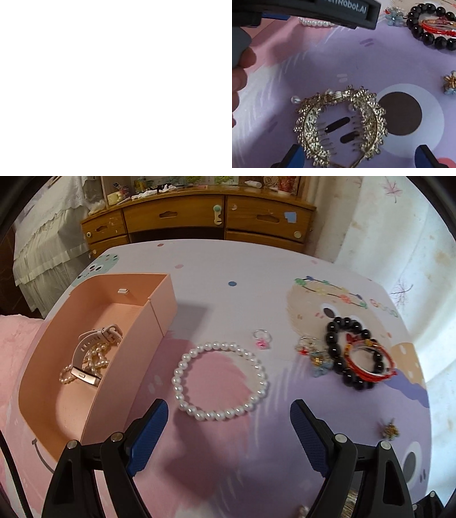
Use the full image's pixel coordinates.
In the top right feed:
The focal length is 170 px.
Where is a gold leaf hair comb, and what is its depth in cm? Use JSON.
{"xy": [341, 126], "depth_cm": 13.5}
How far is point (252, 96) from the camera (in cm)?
14.9
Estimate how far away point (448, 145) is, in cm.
12.6
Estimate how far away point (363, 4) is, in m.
0.089
